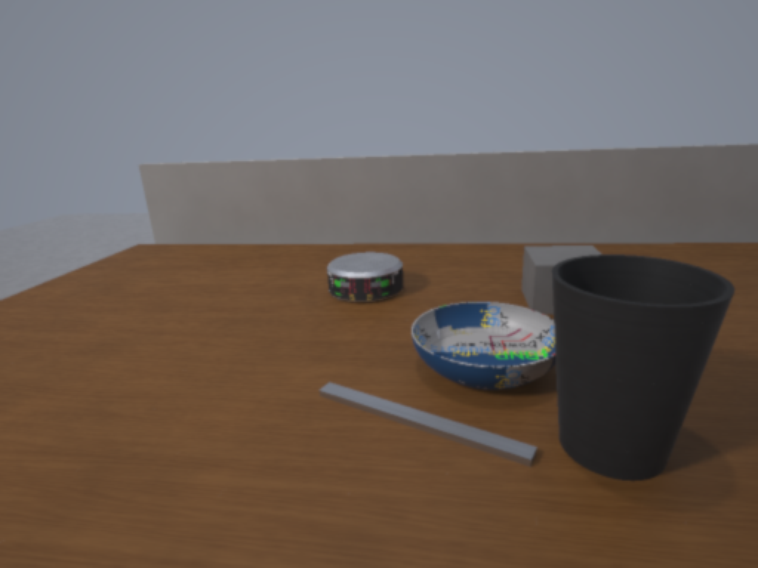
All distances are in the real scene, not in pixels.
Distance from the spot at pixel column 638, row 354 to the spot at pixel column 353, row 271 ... 32 cm
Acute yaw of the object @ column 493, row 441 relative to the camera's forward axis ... 57°
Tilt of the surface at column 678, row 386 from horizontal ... 83°
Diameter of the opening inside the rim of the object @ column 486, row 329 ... 11 cm
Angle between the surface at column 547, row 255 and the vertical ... 90°
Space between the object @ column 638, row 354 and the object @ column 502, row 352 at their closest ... 2 cm
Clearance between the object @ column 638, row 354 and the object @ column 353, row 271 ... 24 cm
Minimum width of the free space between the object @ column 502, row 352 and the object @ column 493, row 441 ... 3 cm
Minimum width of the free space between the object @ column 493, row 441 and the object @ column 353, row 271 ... 16 cm
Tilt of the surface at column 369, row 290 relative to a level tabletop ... 90°
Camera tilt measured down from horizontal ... 20°
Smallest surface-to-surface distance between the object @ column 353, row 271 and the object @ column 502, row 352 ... 10 cm
